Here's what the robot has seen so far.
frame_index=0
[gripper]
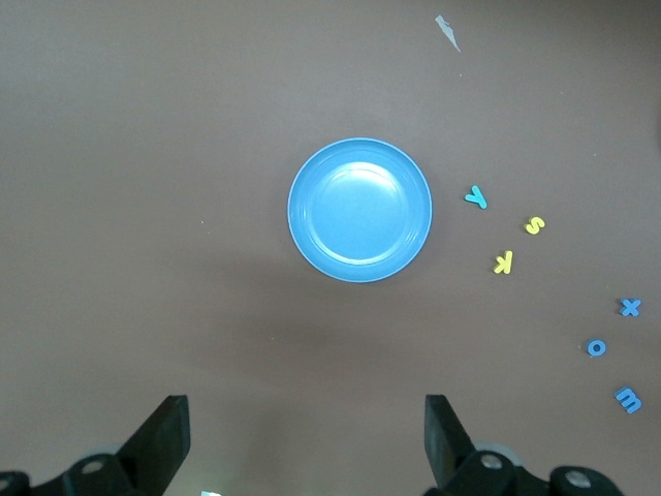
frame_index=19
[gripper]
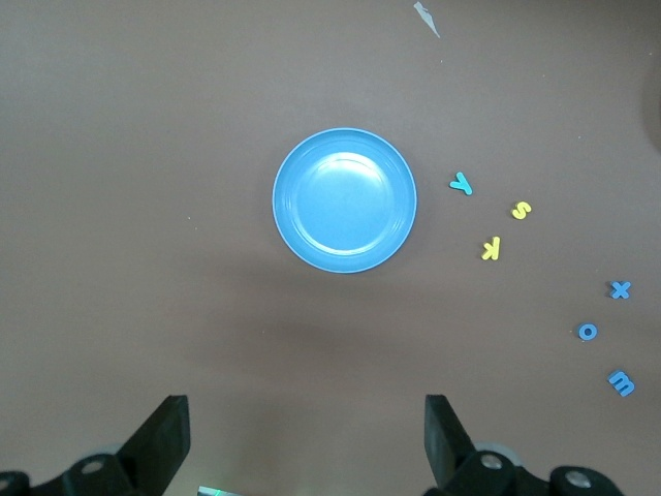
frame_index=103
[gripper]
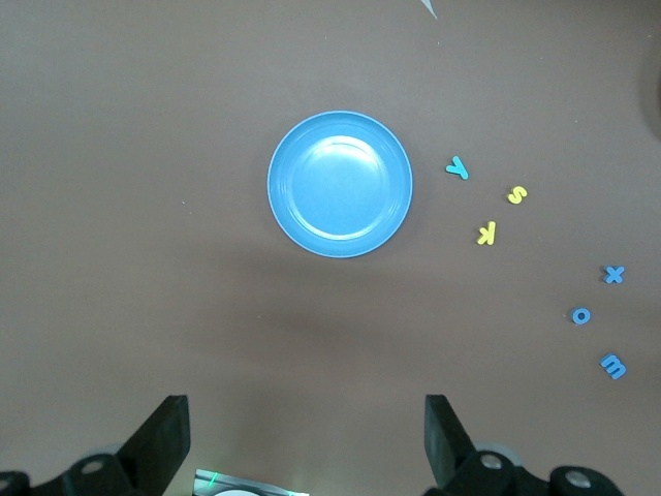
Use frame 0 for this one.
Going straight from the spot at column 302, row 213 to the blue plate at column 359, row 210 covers 8.1 cm.
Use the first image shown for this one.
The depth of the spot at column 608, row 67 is 52.3 cm.
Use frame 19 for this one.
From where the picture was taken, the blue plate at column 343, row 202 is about 56.4 cm away.
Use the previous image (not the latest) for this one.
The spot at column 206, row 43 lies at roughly 54.5 cm from the camera.
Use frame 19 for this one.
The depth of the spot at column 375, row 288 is 59.2 cm.
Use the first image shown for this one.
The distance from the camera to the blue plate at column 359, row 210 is 56.5 cm.
